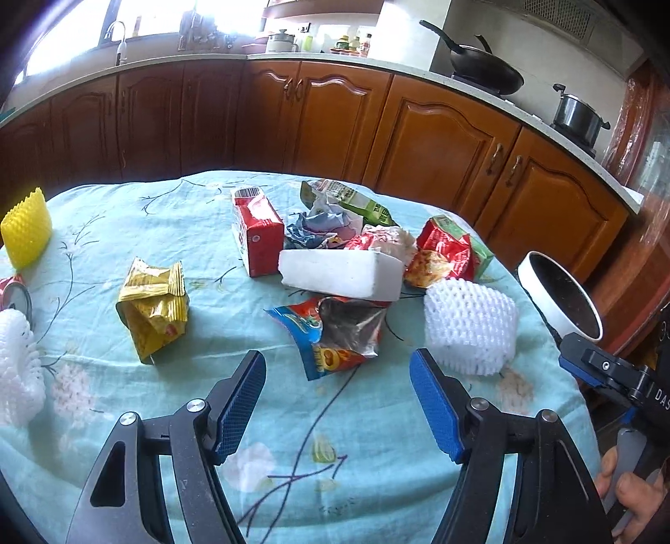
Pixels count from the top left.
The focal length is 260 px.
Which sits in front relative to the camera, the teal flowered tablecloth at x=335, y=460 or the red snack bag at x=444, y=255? the teal flowered tablecloth
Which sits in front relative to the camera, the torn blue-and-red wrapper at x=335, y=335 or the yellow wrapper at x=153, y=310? the yellow wrapper
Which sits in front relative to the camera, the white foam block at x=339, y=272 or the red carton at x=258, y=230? the white foam block
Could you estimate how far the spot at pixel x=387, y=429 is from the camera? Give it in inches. 5.8 in
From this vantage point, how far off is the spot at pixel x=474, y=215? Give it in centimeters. 75.3 cm
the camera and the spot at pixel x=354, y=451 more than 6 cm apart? yes
